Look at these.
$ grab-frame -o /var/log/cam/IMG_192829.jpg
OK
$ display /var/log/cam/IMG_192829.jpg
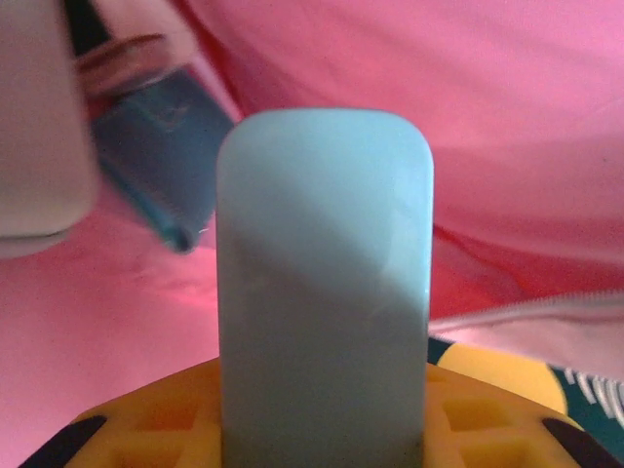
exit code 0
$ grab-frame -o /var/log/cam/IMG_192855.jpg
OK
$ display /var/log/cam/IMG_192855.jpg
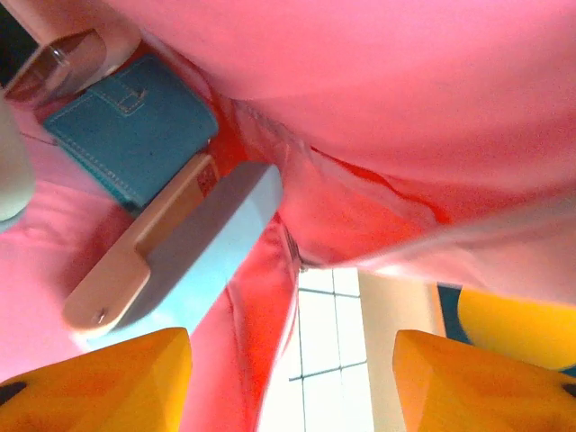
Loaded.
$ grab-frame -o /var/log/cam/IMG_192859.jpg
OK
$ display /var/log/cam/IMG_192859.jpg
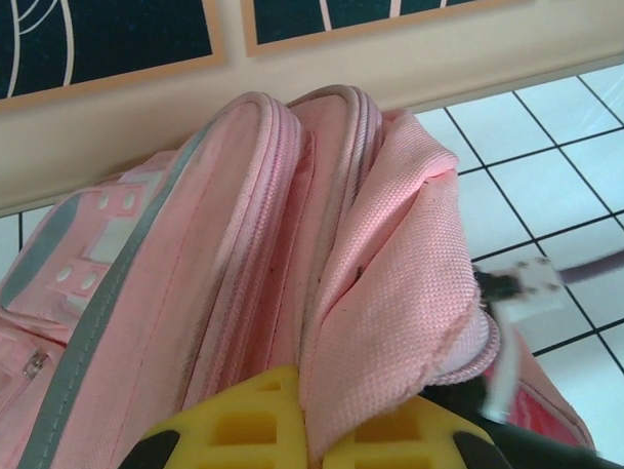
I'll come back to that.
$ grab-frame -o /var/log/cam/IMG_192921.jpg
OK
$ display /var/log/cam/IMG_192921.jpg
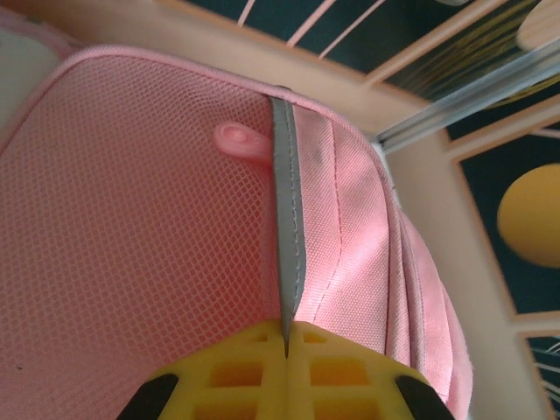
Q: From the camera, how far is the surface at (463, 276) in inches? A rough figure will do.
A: 27
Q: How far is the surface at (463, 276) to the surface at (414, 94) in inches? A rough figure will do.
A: 15
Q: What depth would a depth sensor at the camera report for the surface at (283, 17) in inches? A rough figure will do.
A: 13
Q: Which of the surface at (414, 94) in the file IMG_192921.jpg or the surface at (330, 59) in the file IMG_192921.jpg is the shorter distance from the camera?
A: surface at (330, 59) in the file IMG_192921.jpg
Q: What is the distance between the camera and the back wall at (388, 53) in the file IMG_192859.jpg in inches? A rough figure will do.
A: 18
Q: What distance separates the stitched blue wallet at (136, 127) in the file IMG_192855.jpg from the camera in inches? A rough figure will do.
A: 9
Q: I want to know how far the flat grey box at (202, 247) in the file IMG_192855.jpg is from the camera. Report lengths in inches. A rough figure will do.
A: 7
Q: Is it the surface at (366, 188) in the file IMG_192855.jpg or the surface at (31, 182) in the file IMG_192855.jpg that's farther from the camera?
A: surface at (366, 188) in the file IMG_192855.jpg
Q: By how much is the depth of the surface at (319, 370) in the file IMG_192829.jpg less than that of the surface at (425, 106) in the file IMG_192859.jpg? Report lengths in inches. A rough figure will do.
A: 18
